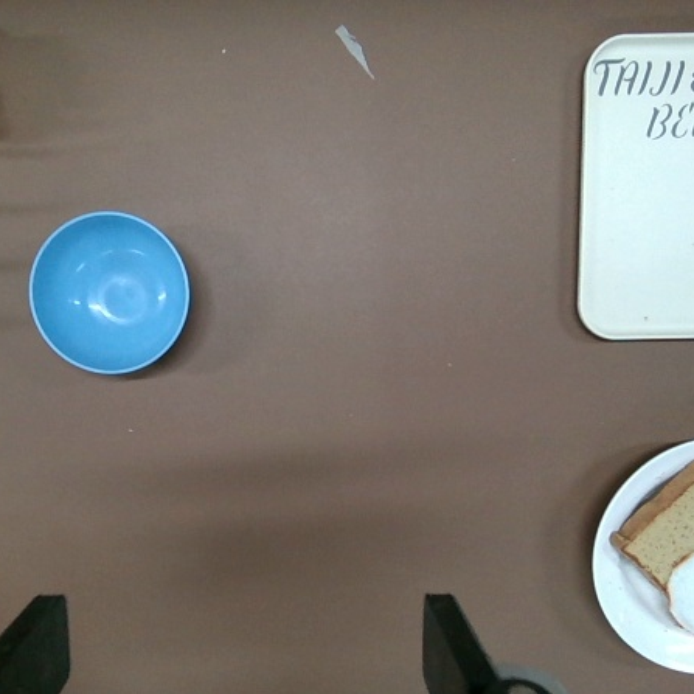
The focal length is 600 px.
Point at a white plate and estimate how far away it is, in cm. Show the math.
Location: (679, 120)
Endpoints: (678, 34), (678, 337)
Apparent span = 337 − 34 = 303 px
Real span ≈ 26.8 cm
Distance from the camera = focal length × real span / apparent span = 600 × 26.8 / 303 = 53.1 cm
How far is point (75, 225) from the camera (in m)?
0.50
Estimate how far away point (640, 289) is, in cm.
54.7
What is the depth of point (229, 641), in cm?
58.0
